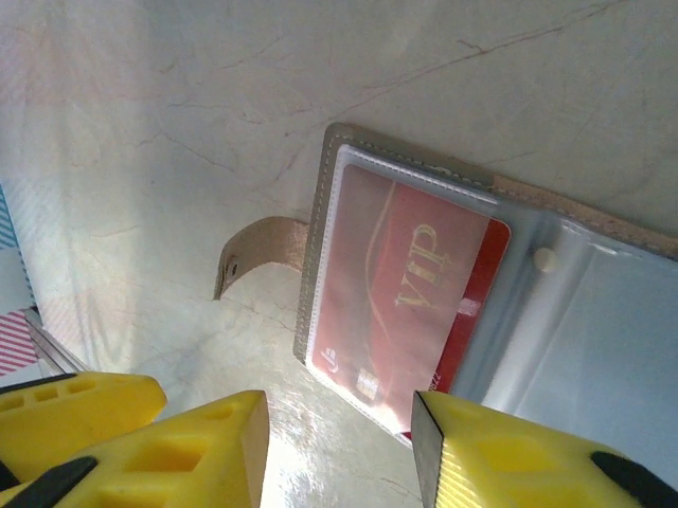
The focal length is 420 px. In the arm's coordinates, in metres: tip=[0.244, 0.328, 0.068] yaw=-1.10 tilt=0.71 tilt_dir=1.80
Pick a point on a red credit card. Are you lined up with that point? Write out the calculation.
Red credit card: at (415, 258)
Where the gripper would land, going straight down: (436, 335)
Offset right in the picture: about -0.007 m
Offset up in the picture: about 0.023 m
Picture right, in the arm's axes = (cos(yaw), sin(yaw)) = (cos(-1.10), sin(-1.10)) = (0.454, -0.891)
Picture up, in the arm's axes = (-sin(yaw), cos(yaw)) = (0.891, 0.454)
Move = offset right * picture right + offset up * picture up = -0.007 * (0.454, -0.891) + 0.023 * (0.891, 0.454) = (0.017, 0.017) m
Goal = tip + move = (0.244, 0.328) + (0.017, 0.017) = (0.261, 0.345) m
Length of the move = sqrt(0.017^2 + 0.017^2) = 0.024 m
Lined up (within 0.02 m)? 0.024 >= 0.02, so no
